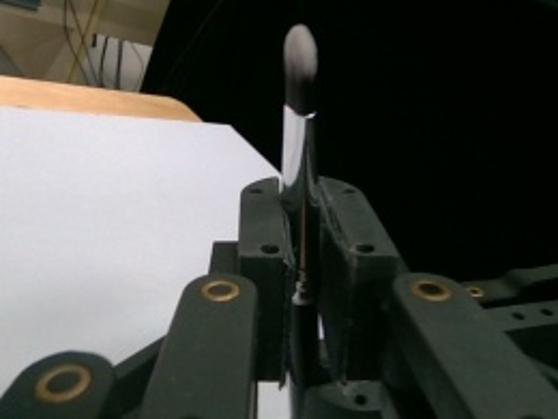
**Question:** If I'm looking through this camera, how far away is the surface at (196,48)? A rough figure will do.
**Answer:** 141 cm

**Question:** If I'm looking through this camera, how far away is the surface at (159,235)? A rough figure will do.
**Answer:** 35 cm

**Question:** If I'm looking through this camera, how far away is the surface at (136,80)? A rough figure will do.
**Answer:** 196 cm

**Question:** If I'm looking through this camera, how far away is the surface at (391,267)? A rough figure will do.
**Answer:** 8 cm

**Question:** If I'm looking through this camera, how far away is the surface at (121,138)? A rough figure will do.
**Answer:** 44 cm

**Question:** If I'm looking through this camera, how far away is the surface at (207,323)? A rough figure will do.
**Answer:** 6 cm

